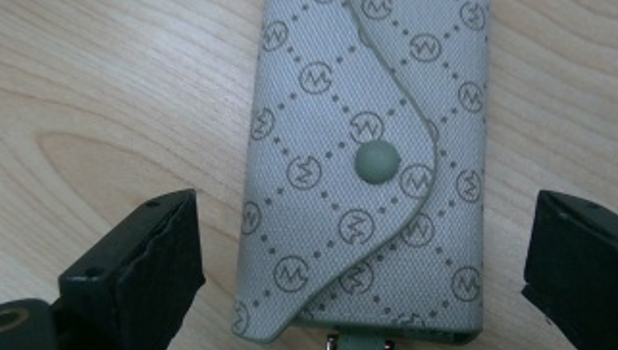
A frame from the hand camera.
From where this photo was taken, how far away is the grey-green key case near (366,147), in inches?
Somewhere near 4.0 inches.

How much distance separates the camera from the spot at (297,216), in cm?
Approximately 10.2 centimetres.

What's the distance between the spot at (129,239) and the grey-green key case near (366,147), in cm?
5.7 centimetres or so.

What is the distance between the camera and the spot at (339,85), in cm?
Its depth is about 10.6 centimetres.

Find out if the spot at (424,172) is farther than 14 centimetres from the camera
No

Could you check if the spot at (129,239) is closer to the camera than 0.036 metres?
No

